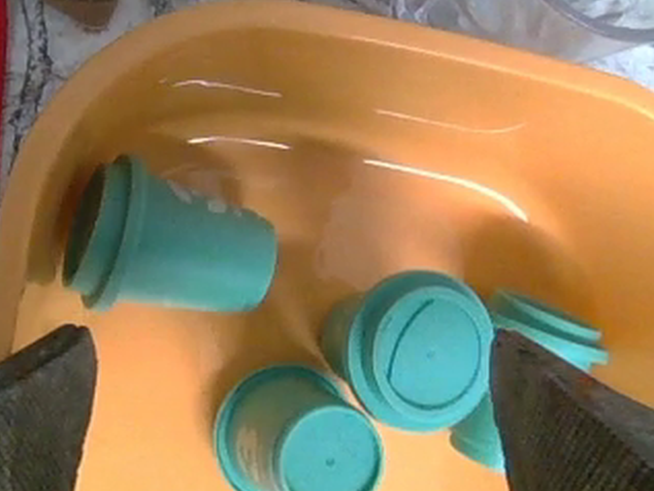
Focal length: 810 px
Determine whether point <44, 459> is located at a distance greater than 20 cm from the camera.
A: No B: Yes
A
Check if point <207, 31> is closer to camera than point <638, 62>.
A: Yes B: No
A
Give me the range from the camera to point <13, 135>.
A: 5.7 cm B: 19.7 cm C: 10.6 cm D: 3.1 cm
B
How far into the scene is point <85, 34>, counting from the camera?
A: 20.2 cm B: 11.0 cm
A
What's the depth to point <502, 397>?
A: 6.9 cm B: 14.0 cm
B
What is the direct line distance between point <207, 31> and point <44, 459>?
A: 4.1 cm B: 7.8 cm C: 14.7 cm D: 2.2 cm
B
